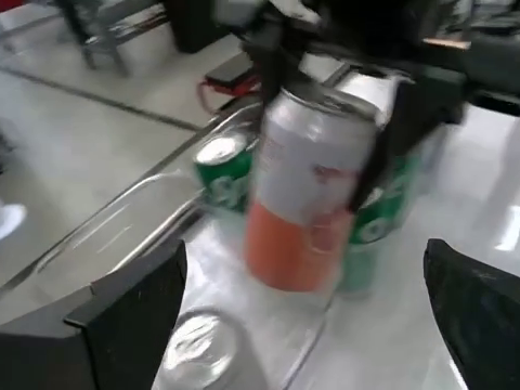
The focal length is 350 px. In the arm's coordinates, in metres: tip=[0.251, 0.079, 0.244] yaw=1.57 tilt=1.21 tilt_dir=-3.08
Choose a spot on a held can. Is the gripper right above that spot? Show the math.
Held can: at (304, 200)
Going straight down, the gripper lands: below the picture
Gap right in the picture ≈ 0.000 m
Gap up in the picture ≈ 0.072 m
Picture right, in the arm's axes = (cos(yaw), sin(yaw)) = (cos(1.57), sin(1.57)) = (0.001, 1.000)
Picture up, in the arm's axes = (-sin(yaw), cos(yaw)) = (-1.000, 0.001)
Move = gap right × picture right + gap up × picture up = 0.000 × (0.001, 1.000) + 0.072 × (-1.000, 0.001) = (-0.072, 0.000) m
Goal = tip + move = (0.251, 0.079) + (-0.072, 0.000) = (0.179, 0.079) m
Distance to move = √((-0.072)² + 0.000²) = 0.072 m
Lined up (within 0.02 m)? 0.072 ≥ 0.02, so no
